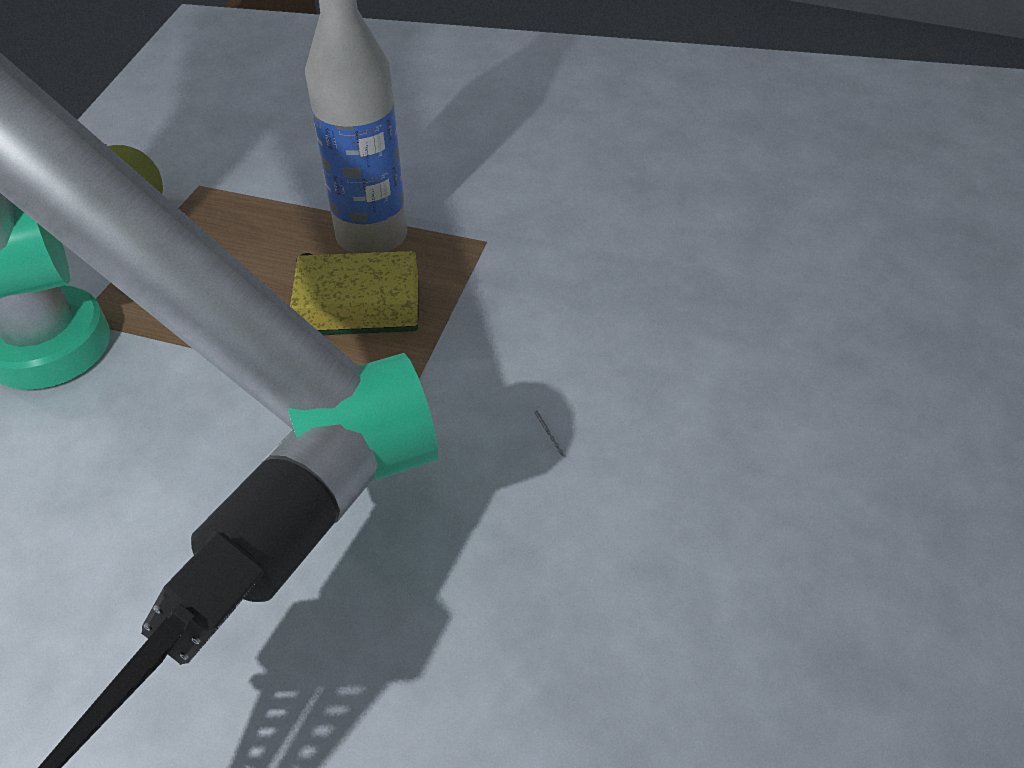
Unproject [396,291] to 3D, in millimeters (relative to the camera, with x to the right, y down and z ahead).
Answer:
(-107, -86, 791)

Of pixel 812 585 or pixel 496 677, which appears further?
pixel 812 585

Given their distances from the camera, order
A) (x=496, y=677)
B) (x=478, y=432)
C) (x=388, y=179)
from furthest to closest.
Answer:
(x=388, y=179)
(x=478, y=432)
(x=496, y=677)

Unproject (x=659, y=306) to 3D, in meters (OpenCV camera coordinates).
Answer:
(0.144, -0.076, 0.839)

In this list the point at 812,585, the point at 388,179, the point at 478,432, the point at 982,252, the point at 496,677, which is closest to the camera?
the point at 496,677

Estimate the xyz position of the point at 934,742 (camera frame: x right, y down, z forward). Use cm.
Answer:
(27.8, 23.6, 56.3)

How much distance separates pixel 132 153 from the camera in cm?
88.3

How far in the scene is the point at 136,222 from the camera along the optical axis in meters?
0.511

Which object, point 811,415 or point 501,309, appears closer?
point 811,415

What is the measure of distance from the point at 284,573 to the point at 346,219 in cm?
44.1

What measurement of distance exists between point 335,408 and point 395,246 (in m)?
0.361

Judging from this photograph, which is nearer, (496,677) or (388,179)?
(496,677)

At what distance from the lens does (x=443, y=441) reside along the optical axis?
28.59 inches

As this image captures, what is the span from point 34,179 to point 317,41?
32.3 cm

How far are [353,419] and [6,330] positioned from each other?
0.373m

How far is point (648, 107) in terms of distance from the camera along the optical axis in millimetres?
1081

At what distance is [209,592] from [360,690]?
166 millimetres

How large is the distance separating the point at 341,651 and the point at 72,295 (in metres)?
0.436

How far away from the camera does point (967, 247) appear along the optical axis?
35.49 inches

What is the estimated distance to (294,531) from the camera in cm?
51.8

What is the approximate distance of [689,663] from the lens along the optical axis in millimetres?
598

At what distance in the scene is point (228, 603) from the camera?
0.465 metres

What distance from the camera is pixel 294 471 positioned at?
0.535 m
